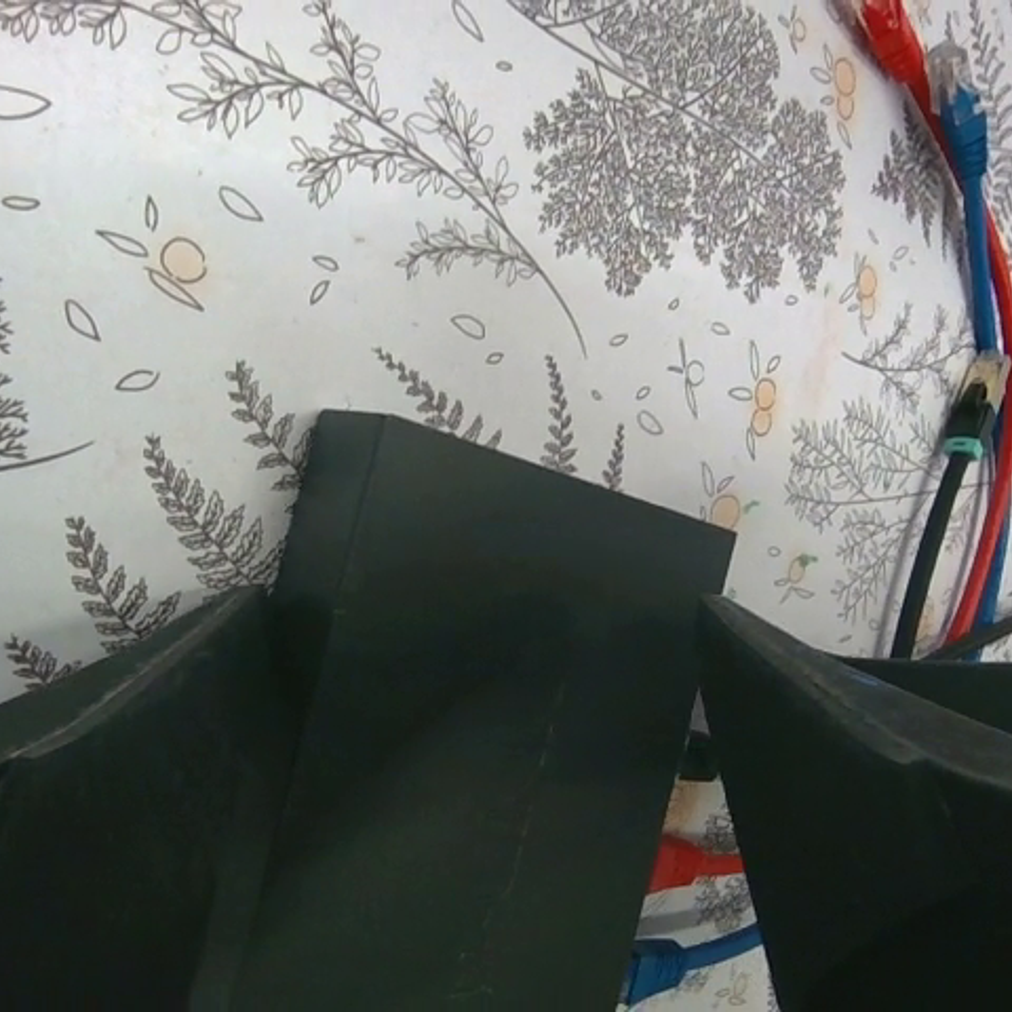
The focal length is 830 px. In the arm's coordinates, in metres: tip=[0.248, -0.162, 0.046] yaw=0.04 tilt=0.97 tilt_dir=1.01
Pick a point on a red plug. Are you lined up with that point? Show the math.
Red plug: at (682, 863)
Where the gripper would land if it went straight down: (482, 613)
Offset right in the image ≈ 0.083 m
Offset up in the image ≈ -0.085 m
Image right, in the arm's axes = (cos(yaw), sin(yaw)) = (cos(0.04), sin(0.04)) = (0.999, 0.040)
Image up, in the arm's axes = (-sin(yaw), cos(yaw)) = (-0.040, 0.999)
Move = offset right × image right + offset up × image up = 0.083 × (0.999, 0.040) + (-0.085) × (-0.040, 0.999) = (0.086, -0.082) m
Target = tip + move = (0.248, -0.162) + (0.086, -0.082) = (0.334, -0.244) m
Length of the move = √(0.086² + (-0.082)²) = 0.119 m
Lined up (within 0.02 m)? 0.119 ≥ 0.02, so no
